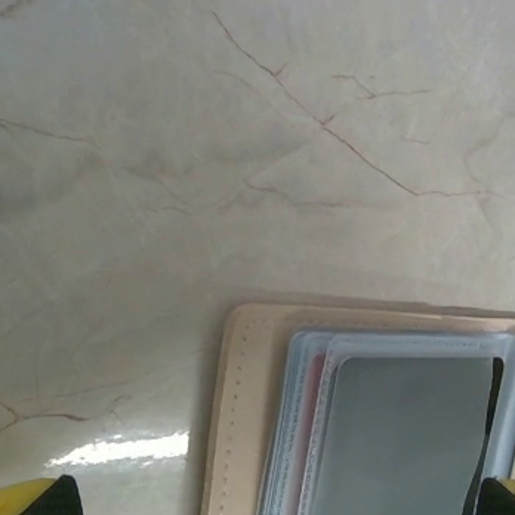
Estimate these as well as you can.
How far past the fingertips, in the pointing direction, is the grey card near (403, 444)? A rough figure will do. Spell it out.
two inches

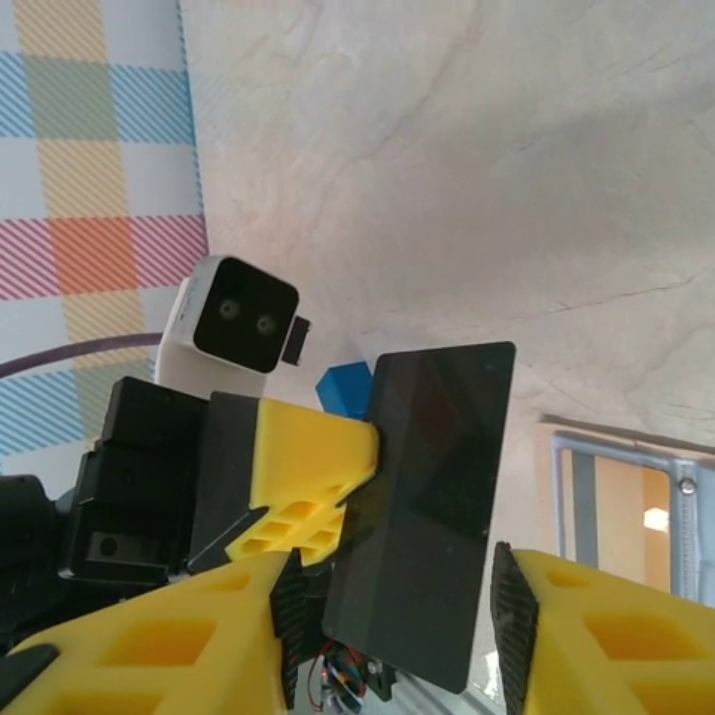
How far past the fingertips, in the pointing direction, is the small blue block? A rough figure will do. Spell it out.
twelve inches

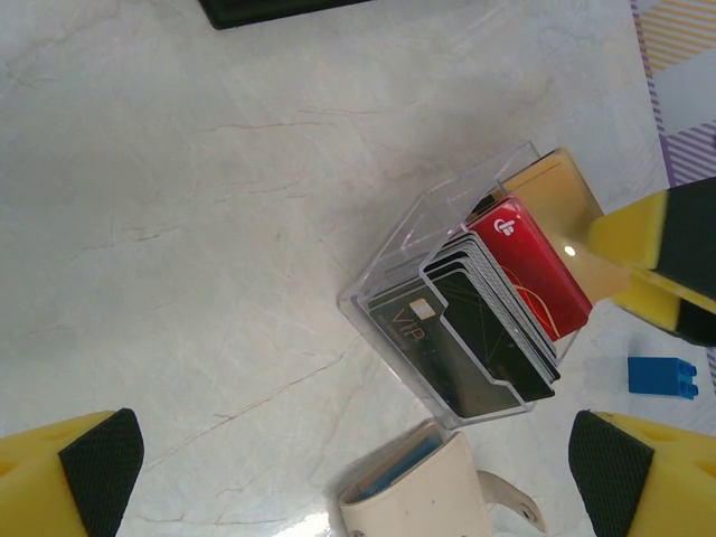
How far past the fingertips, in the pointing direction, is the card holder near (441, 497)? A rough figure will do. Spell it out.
three inches

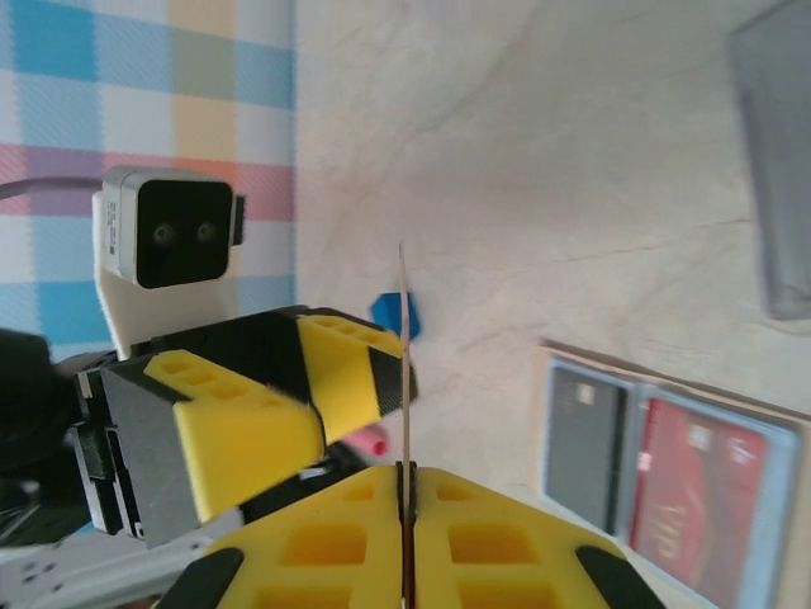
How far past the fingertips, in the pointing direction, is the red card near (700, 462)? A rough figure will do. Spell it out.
four inches

